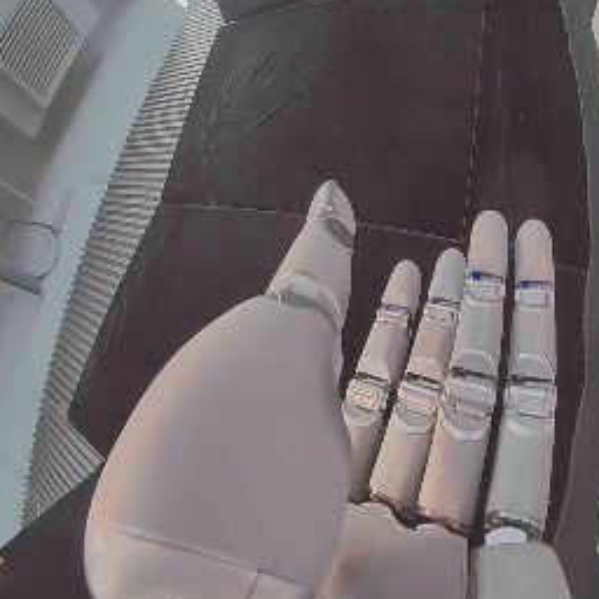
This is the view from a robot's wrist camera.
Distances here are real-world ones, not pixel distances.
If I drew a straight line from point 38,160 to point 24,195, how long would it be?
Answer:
18.5 cm
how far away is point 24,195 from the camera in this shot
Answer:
137.8 cm
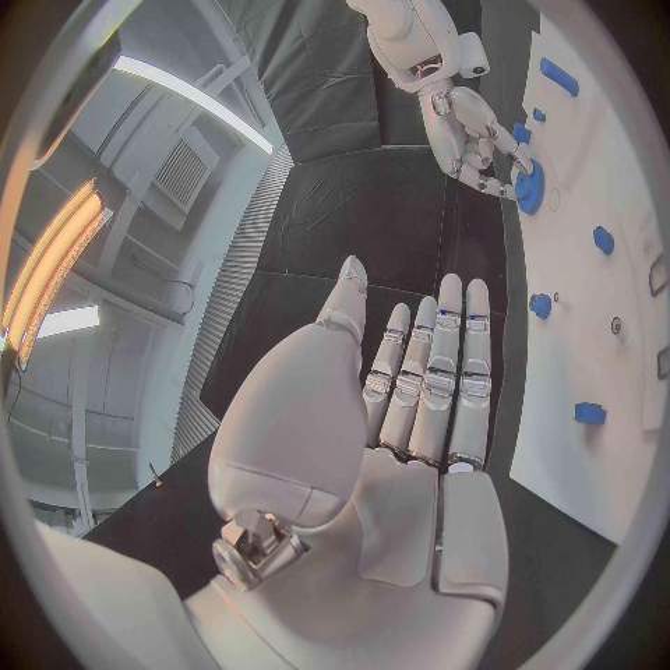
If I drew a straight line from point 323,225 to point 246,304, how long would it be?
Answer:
56.1 cm
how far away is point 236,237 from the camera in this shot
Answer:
129.9 cm
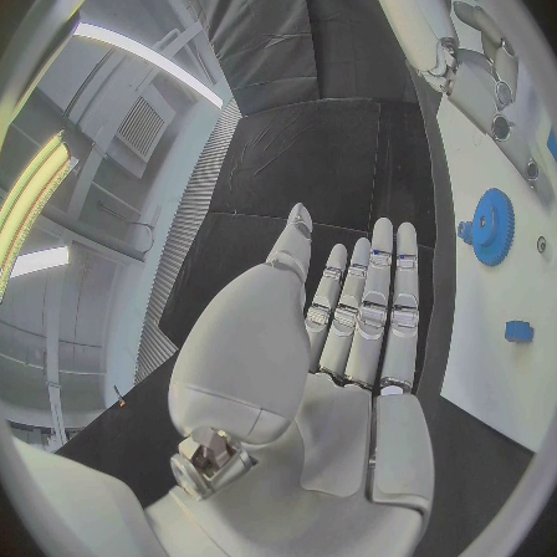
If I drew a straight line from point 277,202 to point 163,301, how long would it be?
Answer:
103.9 cm
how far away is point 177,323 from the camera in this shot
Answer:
90.2 cm
